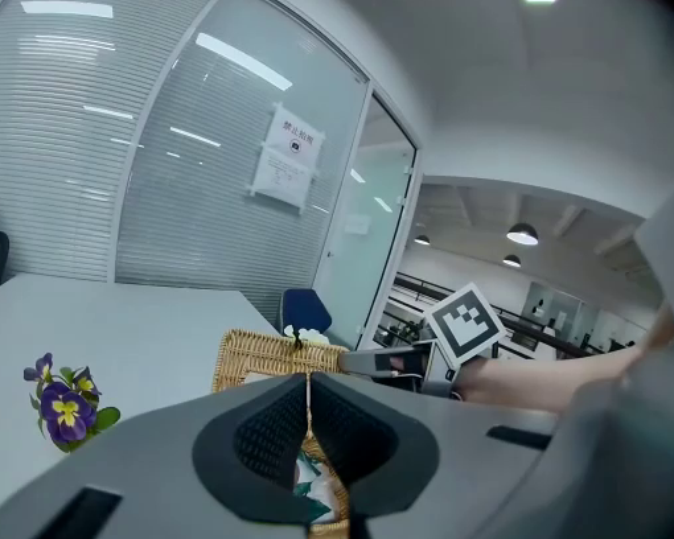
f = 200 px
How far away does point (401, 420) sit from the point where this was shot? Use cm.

5.9 cm

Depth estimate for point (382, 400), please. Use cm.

7.4 cm

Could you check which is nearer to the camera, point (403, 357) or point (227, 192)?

point (403, 357)

